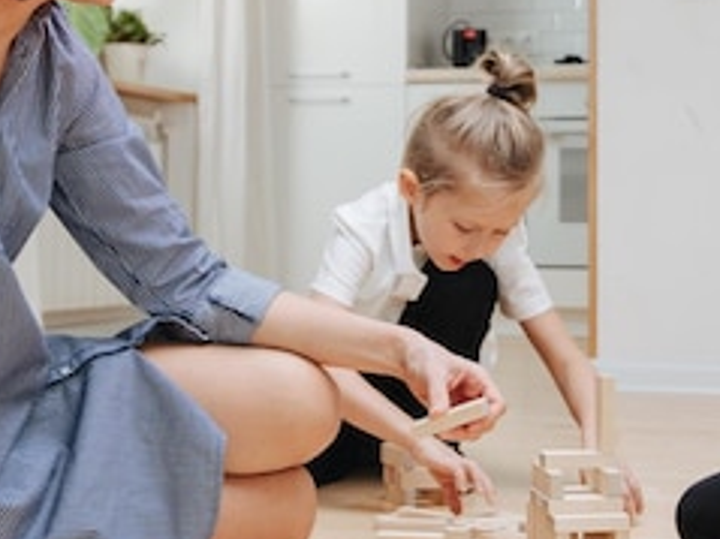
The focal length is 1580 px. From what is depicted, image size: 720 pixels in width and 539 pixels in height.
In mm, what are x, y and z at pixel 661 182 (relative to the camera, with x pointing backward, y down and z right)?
(-3628, -202, 696)

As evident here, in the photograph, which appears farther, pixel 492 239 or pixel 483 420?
pixel 492 239

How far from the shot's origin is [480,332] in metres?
2.43

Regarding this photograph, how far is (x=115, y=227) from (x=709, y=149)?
7.34 feet

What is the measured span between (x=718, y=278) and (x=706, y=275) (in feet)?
0.09

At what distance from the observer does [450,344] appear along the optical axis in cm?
240

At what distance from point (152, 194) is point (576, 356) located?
2.51 feet

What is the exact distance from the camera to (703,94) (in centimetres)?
359

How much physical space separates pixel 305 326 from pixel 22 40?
0.43 m

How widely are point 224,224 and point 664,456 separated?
2558mm

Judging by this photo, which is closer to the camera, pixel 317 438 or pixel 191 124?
pixel 317 438

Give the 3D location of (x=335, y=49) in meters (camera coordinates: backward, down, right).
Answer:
(-5.53, -0.77, -0.08)

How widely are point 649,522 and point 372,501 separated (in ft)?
1.37

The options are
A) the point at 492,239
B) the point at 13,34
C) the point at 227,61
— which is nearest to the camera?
the point at 13,34

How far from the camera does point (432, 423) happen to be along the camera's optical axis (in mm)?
1596

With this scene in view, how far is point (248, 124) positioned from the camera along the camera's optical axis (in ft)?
17.1

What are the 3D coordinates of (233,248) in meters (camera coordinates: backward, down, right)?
(-5.05, -0.07, -0.40)

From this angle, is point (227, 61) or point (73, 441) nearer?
point (73, 441)

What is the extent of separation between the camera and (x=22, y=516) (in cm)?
145

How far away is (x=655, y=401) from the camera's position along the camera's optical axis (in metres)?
3.41

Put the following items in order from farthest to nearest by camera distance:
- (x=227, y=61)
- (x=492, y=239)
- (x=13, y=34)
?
(x=227, y=61) > (x=492, y=239) > (x=13, y=34)

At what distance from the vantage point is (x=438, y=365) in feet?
5.24

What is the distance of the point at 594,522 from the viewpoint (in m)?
1.56
